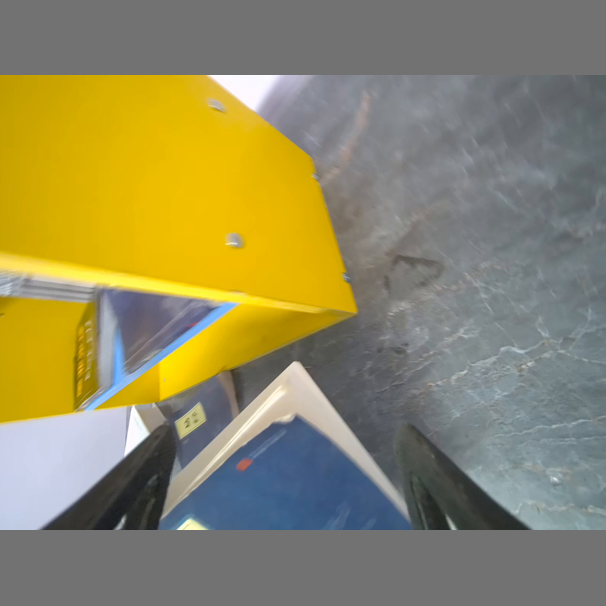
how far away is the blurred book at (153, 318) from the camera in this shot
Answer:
212 mm
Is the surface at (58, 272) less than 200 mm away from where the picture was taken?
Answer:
yes
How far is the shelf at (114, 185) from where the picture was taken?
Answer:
116 mm
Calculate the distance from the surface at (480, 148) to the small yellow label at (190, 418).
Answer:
499 mm
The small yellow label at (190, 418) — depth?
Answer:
432 mm
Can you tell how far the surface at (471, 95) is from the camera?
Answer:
210 mm
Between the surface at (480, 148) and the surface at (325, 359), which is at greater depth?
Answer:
the surface at (325, 359)
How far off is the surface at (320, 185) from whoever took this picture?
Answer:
306 mm
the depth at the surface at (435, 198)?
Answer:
220 mm
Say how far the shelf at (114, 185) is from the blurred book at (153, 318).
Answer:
123 mm
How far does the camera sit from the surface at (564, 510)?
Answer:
159 mm
